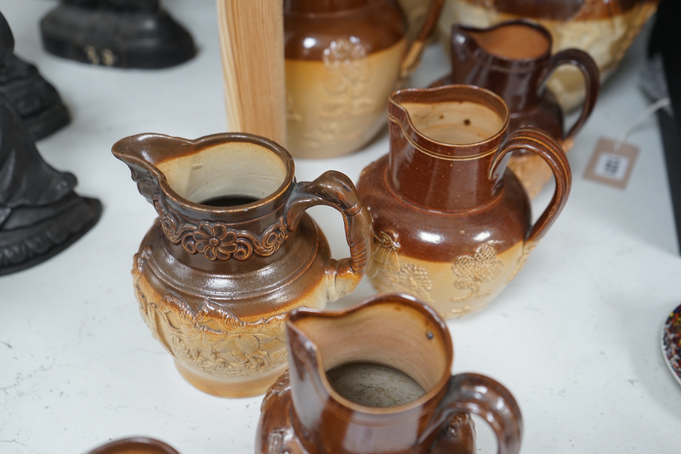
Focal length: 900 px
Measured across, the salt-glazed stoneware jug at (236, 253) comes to one hundred fifty-five millimetres.
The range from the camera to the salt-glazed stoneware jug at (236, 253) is five hundred twenty millimetres.
